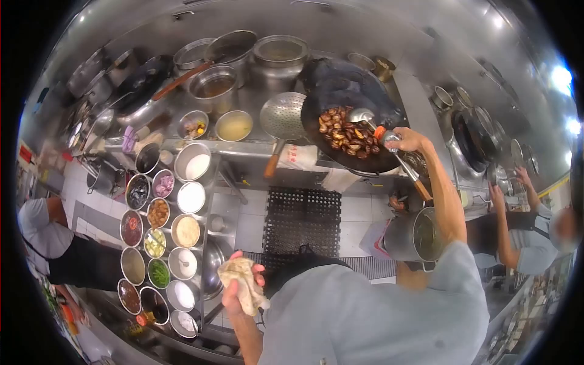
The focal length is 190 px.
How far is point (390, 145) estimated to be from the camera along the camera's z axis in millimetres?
487

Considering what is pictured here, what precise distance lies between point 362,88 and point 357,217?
1.007m

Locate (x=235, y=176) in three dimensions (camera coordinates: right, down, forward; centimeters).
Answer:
(-36.7, -1.1, 100.6)

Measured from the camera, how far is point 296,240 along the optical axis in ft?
4.363

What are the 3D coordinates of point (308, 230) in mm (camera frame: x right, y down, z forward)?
(54, 390, 1372)

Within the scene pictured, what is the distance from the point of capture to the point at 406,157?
47.6 cm

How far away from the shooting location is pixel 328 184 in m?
0.908

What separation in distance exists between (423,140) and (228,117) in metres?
0.788

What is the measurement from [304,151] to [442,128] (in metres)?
0.963

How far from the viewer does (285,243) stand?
4.324 feet

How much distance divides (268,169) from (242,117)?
324mm

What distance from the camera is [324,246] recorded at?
1349mm

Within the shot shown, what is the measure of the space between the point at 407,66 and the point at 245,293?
7.411 feet

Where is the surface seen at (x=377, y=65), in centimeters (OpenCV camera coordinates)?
(50.9, -74.8, 99.7)

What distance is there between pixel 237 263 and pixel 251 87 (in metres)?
0.972

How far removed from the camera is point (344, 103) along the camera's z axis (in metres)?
0.760

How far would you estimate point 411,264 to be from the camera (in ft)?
3.873

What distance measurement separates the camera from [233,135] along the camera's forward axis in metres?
0.829
